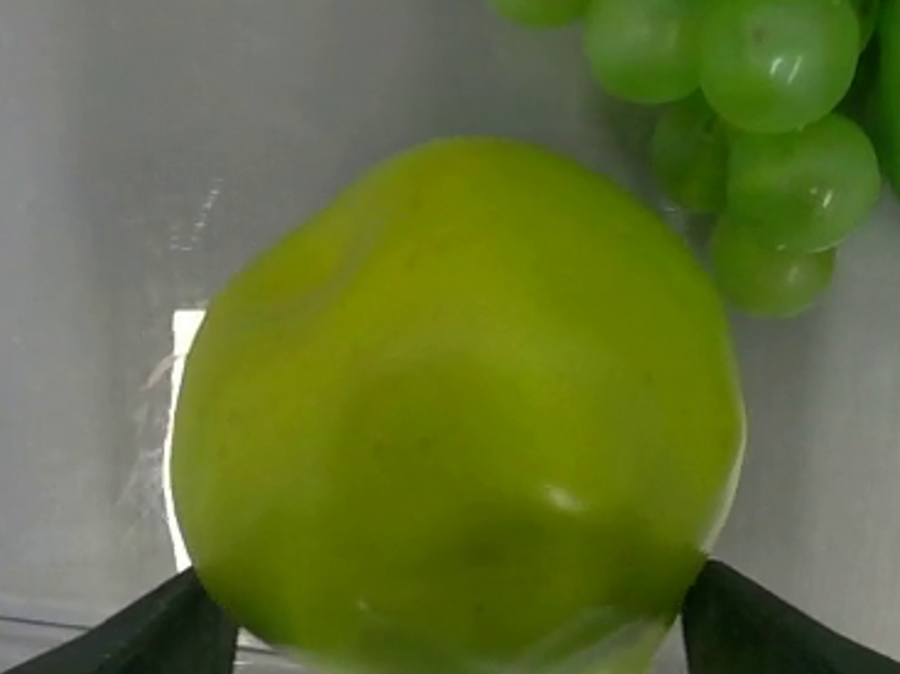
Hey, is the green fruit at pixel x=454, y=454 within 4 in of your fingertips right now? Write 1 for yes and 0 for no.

1

